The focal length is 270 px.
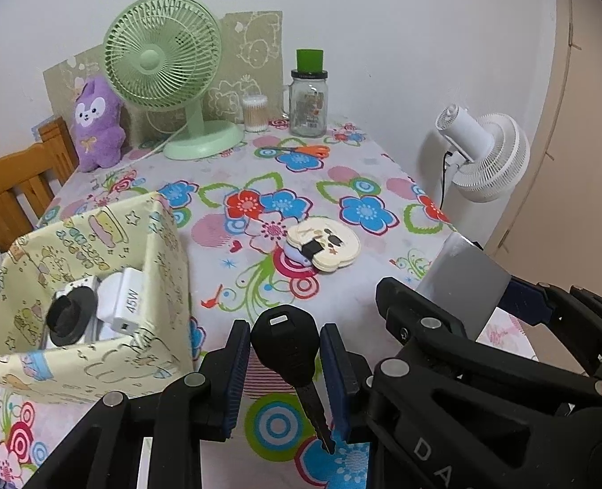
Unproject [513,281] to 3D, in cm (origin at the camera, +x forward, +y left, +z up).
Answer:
(10.7, -10.8, -1.7)

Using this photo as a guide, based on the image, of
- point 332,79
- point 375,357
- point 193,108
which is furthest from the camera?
point 332,79

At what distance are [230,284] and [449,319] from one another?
0.739ft

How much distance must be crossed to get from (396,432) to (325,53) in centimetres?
70.4

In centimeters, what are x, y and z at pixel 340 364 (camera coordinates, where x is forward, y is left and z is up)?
(8.0, -1.3, -3.8)

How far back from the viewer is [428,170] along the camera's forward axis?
85.2 centimetres

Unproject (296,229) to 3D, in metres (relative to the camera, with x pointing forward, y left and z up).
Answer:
(0.299, 0.005, 0.016)

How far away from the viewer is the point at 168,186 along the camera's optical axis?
0.41m

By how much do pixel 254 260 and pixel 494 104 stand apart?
0.99 m

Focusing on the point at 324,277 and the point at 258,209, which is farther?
the point at 258,209

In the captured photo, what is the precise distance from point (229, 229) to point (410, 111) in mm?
662

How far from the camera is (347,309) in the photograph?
253 millimetres

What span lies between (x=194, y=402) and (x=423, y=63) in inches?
33.27

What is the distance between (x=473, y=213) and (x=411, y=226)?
986mm

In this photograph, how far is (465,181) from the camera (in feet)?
2.13

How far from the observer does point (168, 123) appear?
566 mm

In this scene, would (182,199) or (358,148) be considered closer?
(182,199)

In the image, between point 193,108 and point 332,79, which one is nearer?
point 193,108

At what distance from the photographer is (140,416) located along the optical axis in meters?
0.06

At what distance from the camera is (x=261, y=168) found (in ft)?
1.46

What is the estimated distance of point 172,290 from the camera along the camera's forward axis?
0.18 m

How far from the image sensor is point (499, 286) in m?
0.10

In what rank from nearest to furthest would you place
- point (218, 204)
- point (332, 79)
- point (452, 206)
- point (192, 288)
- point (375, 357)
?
point (375, 357) → point (192, 288) → point (218, 204) → point (332, 79) → point (452, 206)
